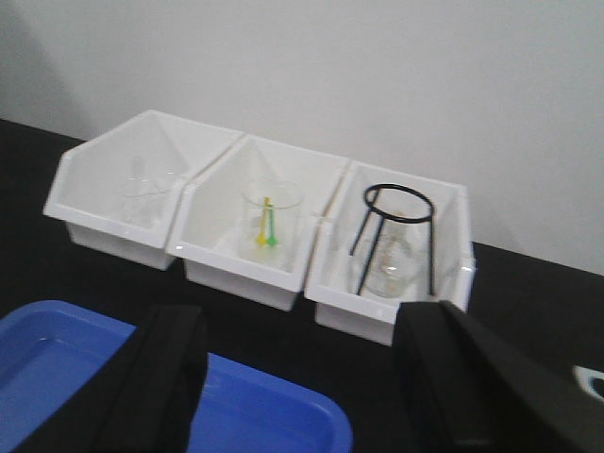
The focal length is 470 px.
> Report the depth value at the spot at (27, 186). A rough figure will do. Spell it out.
six hundred ninety-eight millimetres
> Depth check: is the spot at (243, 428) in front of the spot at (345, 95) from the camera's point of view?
yes
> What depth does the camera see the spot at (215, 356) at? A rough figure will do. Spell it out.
four hundred twenty-six millimetres
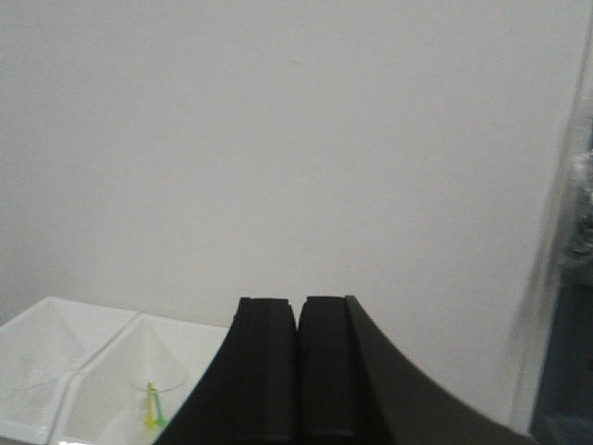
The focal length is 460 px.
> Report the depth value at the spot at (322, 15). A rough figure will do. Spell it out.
six hundred sixty-one millimetres
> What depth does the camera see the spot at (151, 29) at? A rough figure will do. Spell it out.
six hundred ninety-nine millimetres
